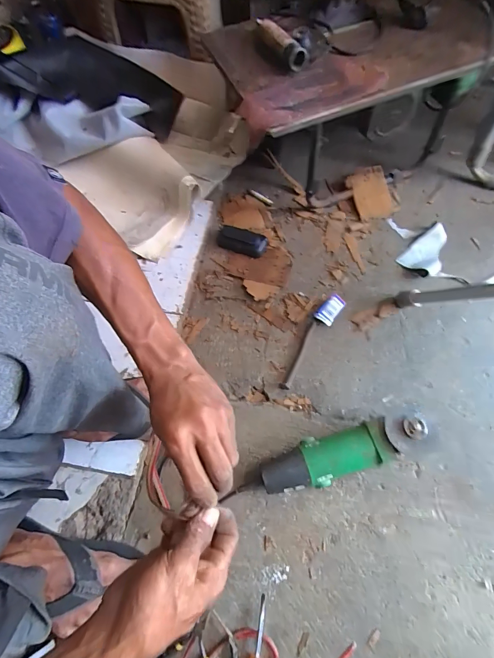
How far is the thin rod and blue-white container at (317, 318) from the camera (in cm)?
63.6
